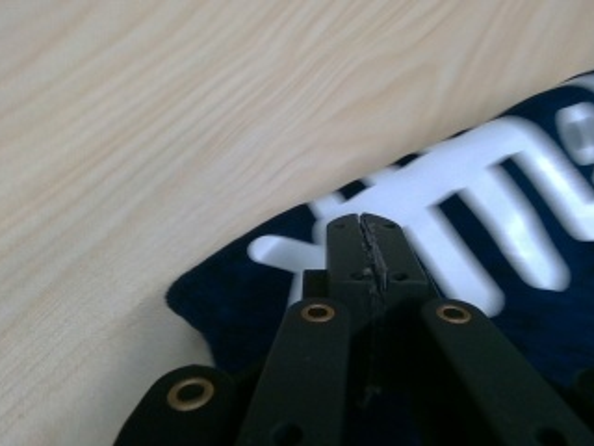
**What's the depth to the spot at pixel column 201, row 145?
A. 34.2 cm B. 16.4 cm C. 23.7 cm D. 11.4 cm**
B.

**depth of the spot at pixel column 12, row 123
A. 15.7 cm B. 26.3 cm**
A.

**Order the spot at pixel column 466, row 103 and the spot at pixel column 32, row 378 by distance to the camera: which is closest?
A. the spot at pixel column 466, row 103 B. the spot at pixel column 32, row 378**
B.

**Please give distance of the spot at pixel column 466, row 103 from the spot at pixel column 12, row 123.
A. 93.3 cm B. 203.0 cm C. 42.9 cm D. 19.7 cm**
D.

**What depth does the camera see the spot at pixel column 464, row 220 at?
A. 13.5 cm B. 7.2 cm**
A.

